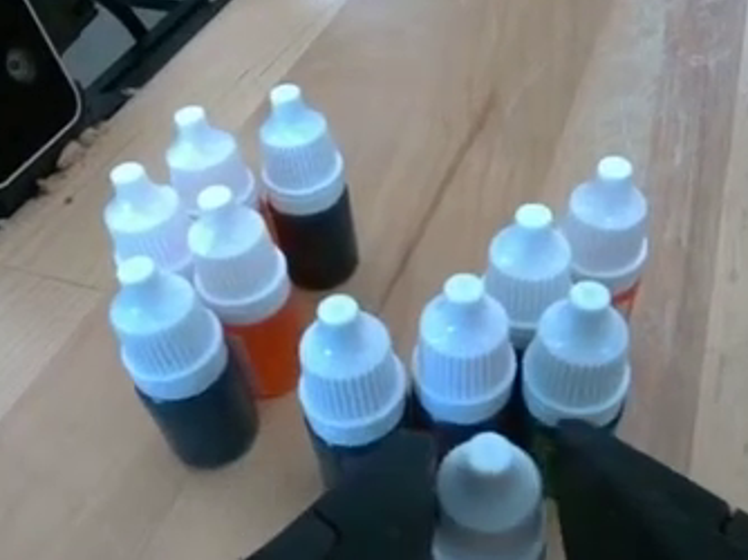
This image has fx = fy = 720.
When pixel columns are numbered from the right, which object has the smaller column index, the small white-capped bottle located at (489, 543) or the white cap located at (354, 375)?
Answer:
the small white-capped bottle
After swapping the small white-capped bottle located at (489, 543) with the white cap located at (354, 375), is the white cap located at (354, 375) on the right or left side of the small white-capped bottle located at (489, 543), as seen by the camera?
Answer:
right
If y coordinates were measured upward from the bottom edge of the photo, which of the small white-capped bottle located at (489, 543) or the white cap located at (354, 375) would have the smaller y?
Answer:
the small white-capped bottle
